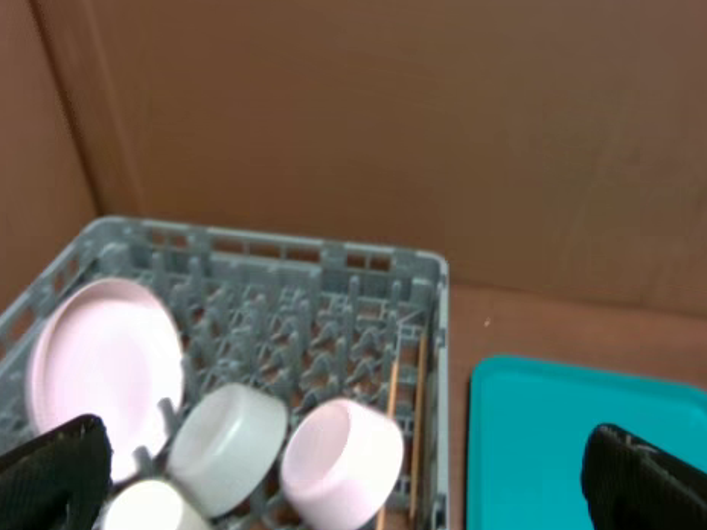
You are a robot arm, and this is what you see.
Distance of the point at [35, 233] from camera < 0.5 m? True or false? false
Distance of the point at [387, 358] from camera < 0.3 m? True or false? false
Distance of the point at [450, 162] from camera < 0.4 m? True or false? false
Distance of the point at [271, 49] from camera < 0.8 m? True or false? true
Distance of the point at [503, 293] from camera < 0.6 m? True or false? false
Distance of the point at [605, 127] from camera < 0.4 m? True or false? false
